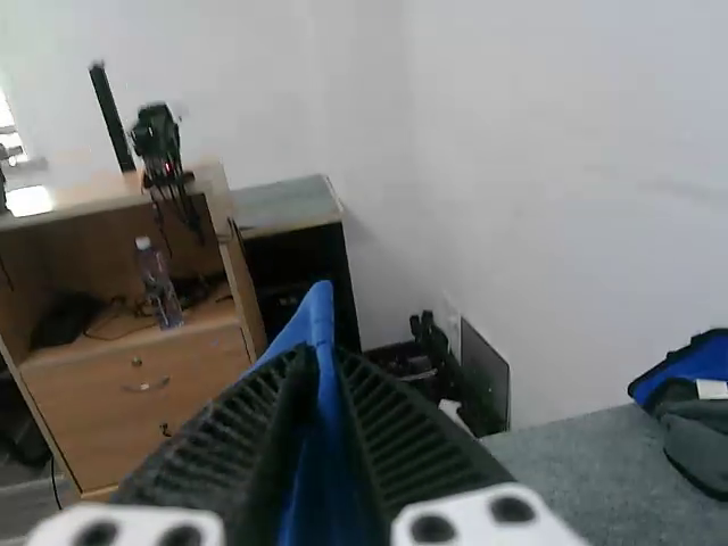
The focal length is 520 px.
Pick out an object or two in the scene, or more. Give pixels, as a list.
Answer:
- blue shirt [320,308]

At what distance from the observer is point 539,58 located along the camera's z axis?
0.743 m

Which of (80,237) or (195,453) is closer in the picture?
(195,453)

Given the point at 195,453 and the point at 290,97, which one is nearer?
the point at 195,453

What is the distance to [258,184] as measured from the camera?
4.662 feet

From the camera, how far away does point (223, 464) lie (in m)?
0.088

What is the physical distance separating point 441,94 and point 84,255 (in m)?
0.929

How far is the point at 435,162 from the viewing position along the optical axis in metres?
1.239

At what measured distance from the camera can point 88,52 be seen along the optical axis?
125.8 centimetres

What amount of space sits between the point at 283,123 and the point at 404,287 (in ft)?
1.880

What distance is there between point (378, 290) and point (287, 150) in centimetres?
47.9

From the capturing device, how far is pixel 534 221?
861mm

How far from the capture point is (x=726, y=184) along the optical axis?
1.613 feet

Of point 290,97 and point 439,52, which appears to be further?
point 290,97

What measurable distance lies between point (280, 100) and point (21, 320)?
80.8cm

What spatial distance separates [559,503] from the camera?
45.4 cm

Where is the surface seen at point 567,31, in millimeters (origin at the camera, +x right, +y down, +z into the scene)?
(270, -305, 669)

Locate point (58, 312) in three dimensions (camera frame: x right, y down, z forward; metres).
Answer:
(-0.738, 0.110, 1.282)
